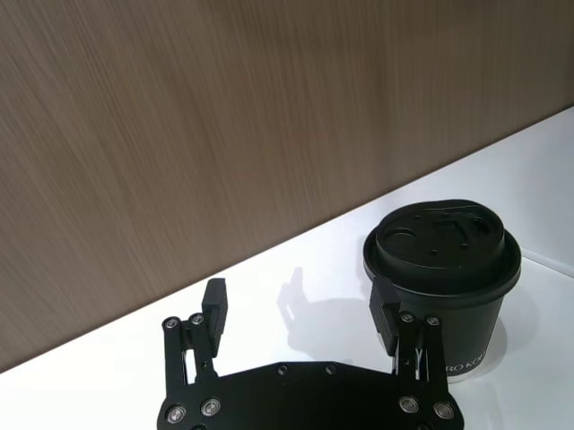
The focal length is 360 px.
Between the cup at [444, 270] and pixel [552, 79], the one that lies farther from the camera is pixel [552, 79].
Looking through the camera, pixel [441, 149] is about 46.8 centimetres away.
Looking through the camera, pixel [298, 285] is about 37.1 centimetres away.
Comparing how far pixel [516, 287] and pixel [353, 135] are from the camera, the farther is pixel [353, 135].
From where the picture was taken, pixel [139, 405] is about 29.1 centimetres away.
Measured point to point, pixel [139, 405] and the cup at [444, 270] are 26.4 centimetres apart.
Pixel [298, 168] lies at roughly 38.3 centimetres from the camera.
